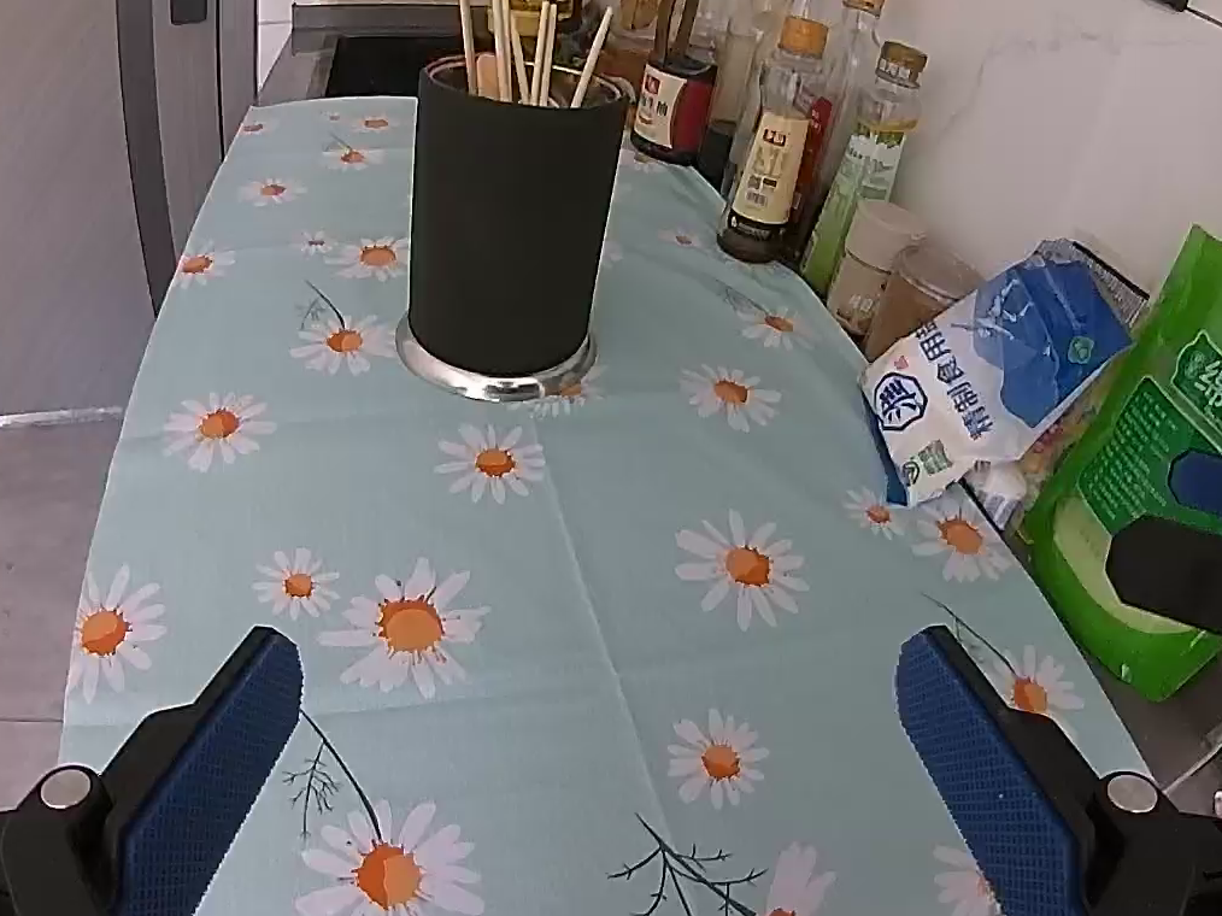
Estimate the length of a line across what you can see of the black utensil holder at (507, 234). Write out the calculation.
Actual size ≈ 10.0 cm
Edges: (412, 219), (600, 245)
Size in pixels = sqrt((600 - 412)^2 + (245 - 219)^2) = 190 px
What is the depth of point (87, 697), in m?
0.230
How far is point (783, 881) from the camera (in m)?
0.229
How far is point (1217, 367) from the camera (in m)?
0.267
